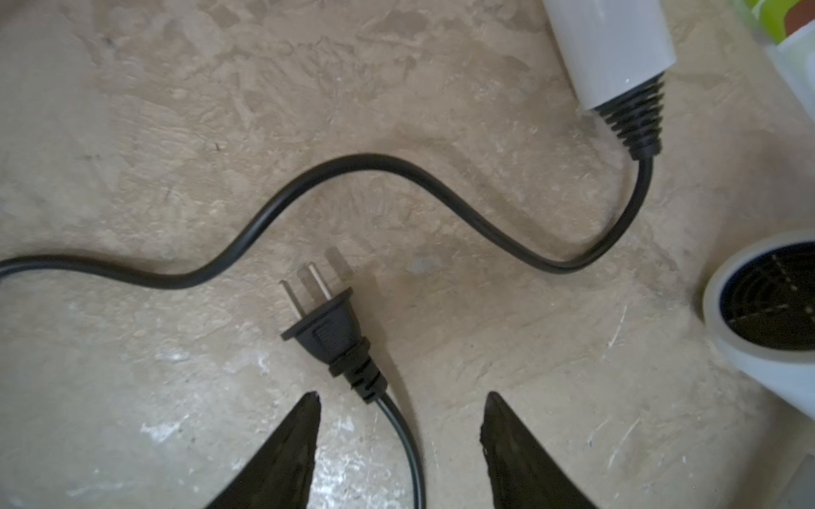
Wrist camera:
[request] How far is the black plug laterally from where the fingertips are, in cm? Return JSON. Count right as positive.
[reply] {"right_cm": -2.8}
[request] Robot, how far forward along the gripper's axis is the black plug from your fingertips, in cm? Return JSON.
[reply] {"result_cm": 1.6}
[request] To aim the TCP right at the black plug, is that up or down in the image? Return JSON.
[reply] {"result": "up"}
